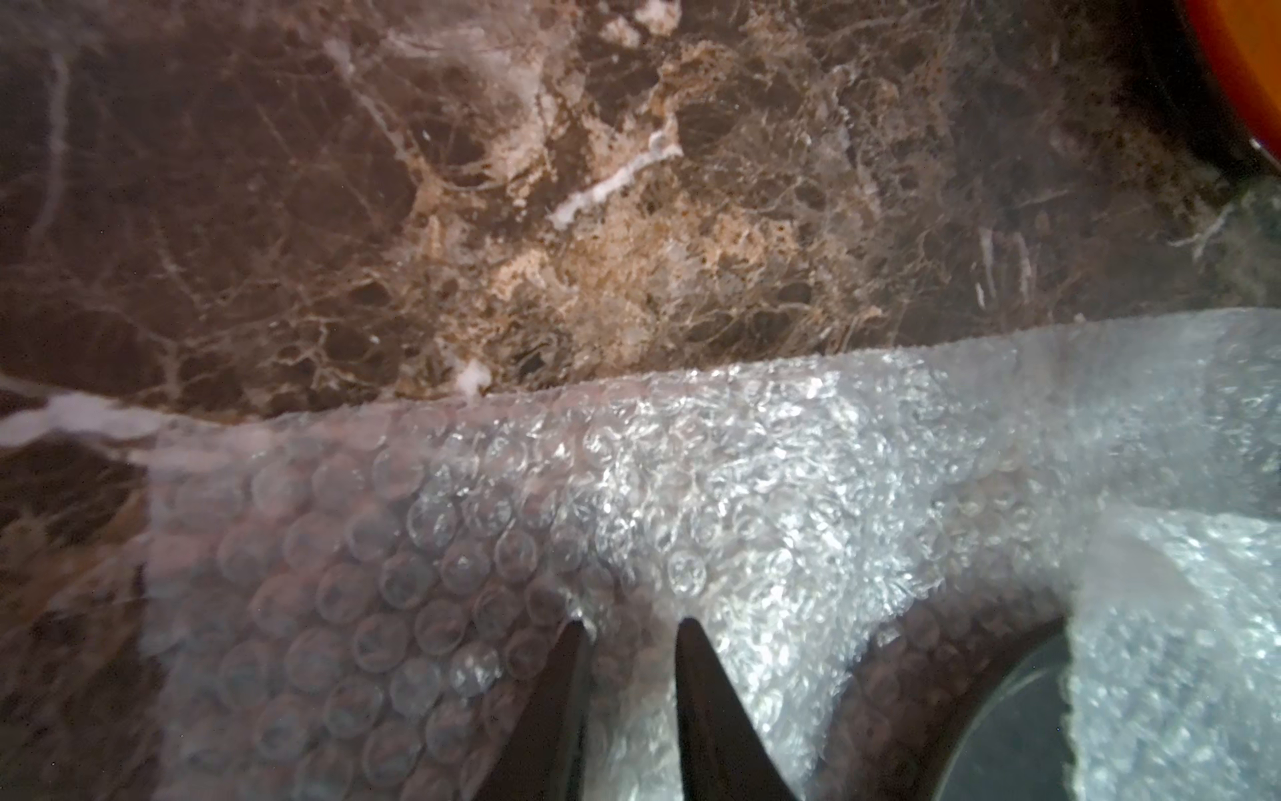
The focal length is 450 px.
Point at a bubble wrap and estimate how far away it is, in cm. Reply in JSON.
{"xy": [856, 507], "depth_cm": 12.3}
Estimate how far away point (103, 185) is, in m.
0.086
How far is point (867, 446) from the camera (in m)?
0.127
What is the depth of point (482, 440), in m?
0.100
